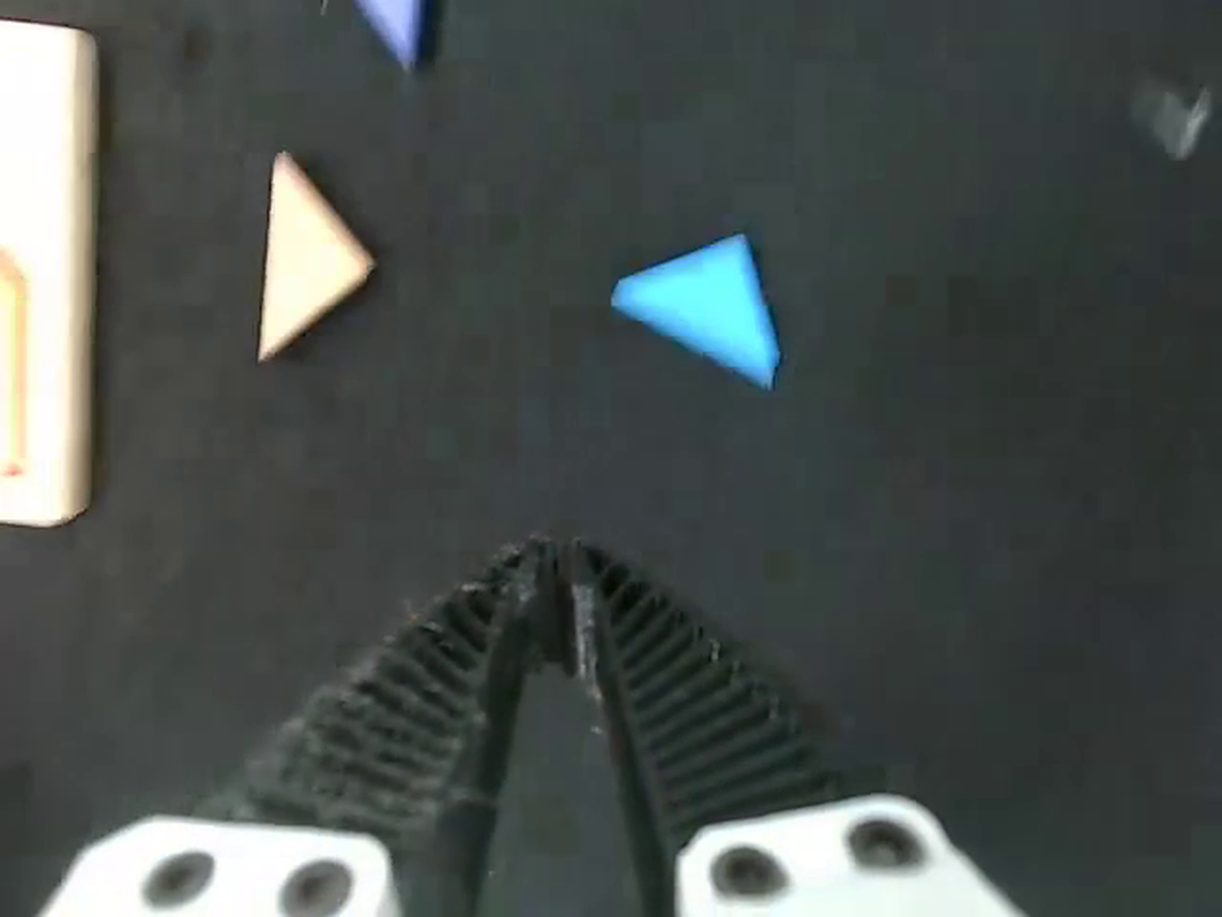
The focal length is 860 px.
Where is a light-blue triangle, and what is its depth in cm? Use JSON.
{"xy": [701, 297], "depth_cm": 23.4}
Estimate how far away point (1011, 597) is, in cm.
26.6
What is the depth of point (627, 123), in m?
0.233
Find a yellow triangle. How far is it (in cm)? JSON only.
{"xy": [319, 262], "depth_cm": 22.7}
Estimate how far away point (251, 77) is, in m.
0.224
